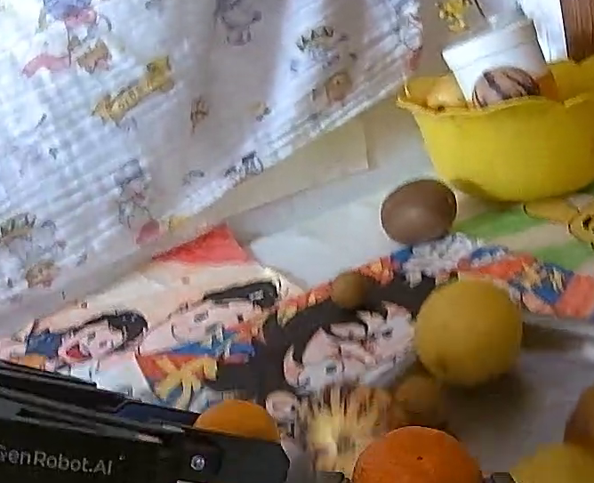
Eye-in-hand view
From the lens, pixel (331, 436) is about 0.267 metres away.
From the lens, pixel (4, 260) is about 0.499 metres away.
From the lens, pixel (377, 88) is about 0.617 metres away.
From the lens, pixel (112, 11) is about 0.486 metres away.
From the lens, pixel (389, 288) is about 0.464 metres away.
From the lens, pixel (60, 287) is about 0.545 metres away.
